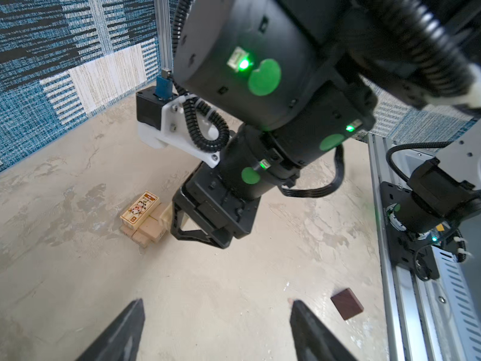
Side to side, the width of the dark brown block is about 0.032 meters.
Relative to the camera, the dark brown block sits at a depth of 0.293 meters.
